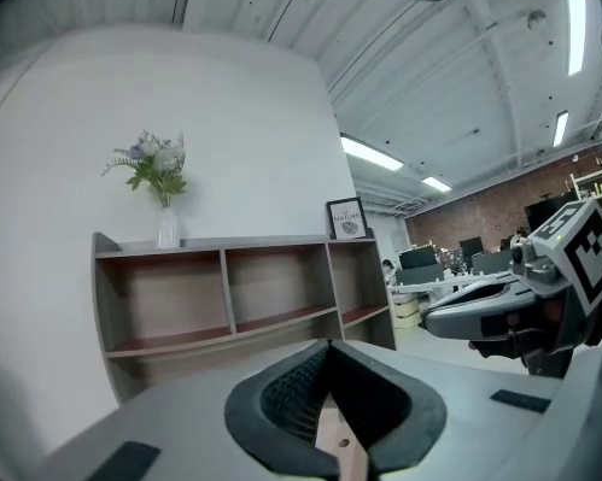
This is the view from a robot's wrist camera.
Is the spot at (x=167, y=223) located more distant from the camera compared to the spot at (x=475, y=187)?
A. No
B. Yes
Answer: A
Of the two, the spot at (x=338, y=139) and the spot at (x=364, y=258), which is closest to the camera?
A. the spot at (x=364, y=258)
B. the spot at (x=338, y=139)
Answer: A
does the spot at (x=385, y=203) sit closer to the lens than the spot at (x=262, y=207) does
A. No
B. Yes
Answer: A
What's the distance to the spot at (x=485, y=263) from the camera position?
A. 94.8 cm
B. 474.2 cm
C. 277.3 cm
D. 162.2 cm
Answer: D
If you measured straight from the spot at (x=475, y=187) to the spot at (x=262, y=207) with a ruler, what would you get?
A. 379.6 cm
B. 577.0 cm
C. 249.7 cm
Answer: B
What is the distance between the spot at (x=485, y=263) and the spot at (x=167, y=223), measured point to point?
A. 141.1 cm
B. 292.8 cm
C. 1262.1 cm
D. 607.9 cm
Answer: B
